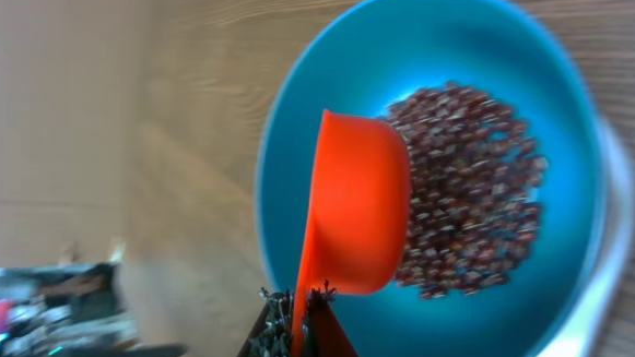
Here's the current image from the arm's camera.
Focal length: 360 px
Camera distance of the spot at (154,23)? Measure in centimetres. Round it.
76
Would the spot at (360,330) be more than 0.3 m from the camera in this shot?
No.
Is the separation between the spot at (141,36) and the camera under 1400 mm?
Yes.
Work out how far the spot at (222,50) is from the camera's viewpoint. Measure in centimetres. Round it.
51
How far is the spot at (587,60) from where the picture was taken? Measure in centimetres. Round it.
18
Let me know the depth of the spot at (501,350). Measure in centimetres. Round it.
13
